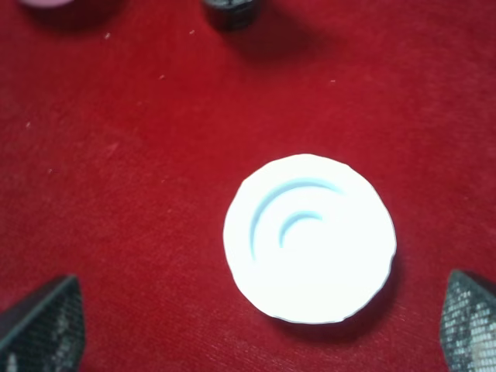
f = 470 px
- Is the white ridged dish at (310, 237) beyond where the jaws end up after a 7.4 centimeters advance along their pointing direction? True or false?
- True
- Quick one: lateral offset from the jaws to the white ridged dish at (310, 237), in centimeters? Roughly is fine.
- 4 centimeters right
